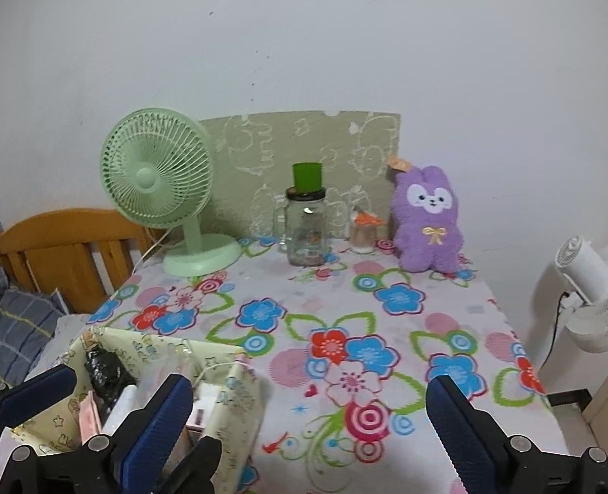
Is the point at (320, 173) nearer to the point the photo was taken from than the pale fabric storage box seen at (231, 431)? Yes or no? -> no
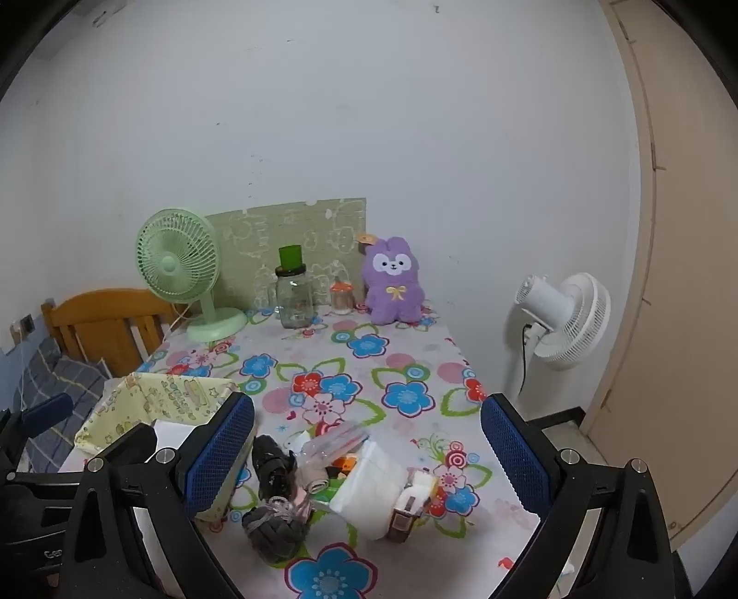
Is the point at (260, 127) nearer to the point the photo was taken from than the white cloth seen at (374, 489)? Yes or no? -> no
